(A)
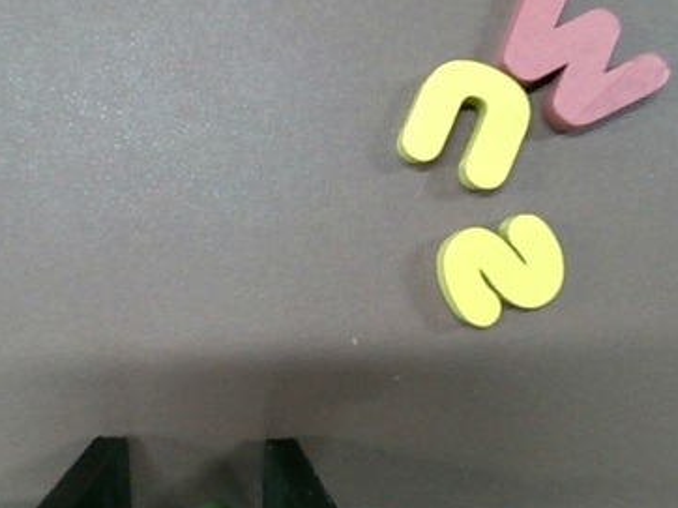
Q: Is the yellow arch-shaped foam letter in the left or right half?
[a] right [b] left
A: [a]
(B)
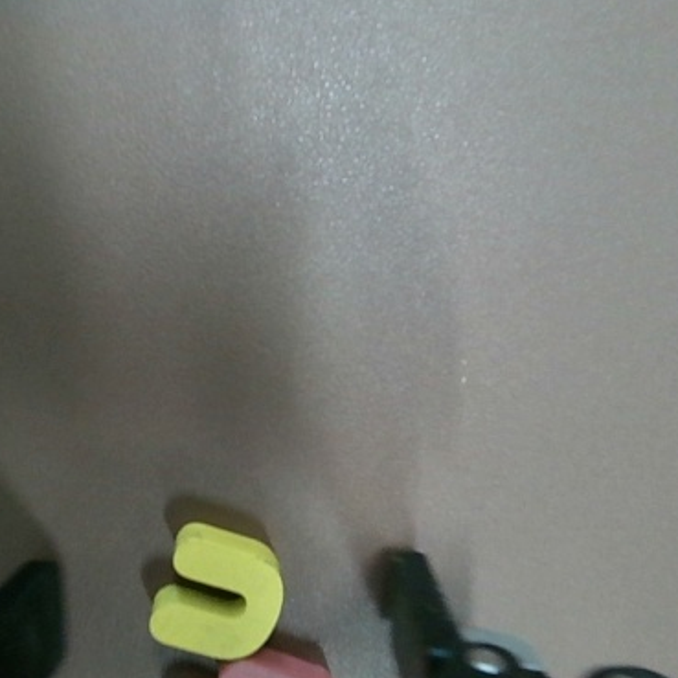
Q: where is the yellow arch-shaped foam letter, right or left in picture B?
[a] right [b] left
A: [b]
